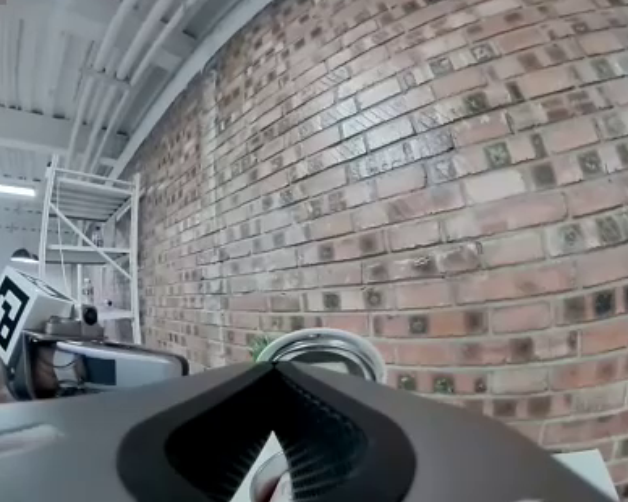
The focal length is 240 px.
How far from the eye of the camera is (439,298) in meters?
0.460

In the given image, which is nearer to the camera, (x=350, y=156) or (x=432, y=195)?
(x=432, y=195)

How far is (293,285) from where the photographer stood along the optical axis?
660 millimetres

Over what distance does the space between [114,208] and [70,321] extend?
203.9cm

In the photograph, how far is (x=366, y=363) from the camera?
21.9cm

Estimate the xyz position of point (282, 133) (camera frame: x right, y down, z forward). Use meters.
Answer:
(-0.091, -0.365, 0.710)

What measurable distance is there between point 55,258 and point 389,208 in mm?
1827

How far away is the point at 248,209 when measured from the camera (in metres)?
0.778

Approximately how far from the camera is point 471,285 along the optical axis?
429 millimetres

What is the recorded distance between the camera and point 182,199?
3.477 feet

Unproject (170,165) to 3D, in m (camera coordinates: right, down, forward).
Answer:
(-0.785, -0.478, 1.167)

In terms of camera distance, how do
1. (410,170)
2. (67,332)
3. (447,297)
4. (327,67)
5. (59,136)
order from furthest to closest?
(59,136)
(327,67)
(410,170)
(447,297)
(67,332)

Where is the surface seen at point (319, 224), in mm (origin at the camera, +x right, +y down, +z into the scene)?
(15, -68, 623)

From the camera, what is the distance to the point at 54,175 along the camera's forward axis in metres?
0.911

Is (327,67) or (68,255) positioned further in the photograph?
(68,255)

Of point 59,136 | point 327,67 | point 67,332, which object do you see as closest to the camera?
point 67,332

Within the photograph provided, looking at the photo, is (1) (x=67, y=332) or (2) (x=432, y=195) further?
(2) (x=432, y=195)

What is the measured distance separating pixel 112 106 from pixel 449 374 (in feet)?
8.322

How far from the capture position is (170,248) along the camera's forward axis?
1.108m

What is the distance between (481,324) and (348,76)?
0.662 m

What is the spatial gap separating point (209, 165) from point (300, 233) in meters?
0.577

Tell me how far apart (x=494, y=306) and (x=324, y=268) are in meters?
0.373

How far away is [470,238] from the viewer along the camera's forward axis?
434 millimetres
